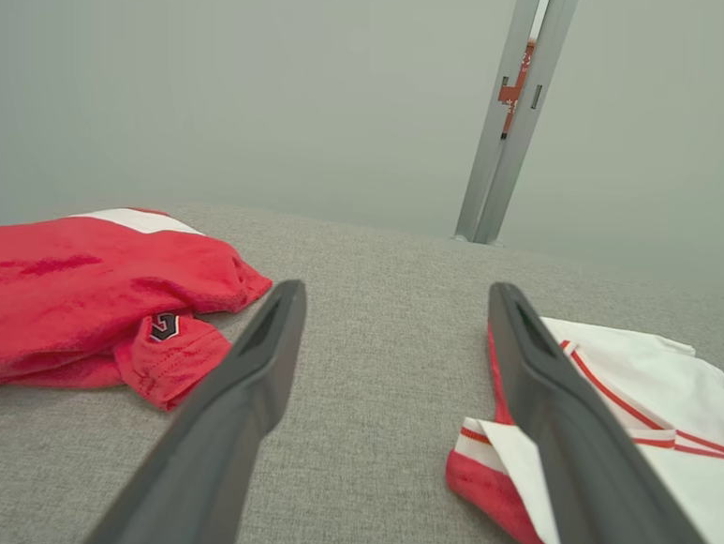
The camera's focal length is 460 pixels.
How far off is point x=645, y=225 from whoever took this picture in mm? No need to be exact.
Answer: 746 millimeters
Where in the image do you see any garment, and how far from the camera (in mm)? Write "null" for anything that's not in the picture.
Answer: x=720, y=503, 167 millimeters
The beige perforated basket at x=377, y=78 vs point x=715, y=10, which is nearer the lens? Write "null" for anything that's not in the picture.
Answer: null
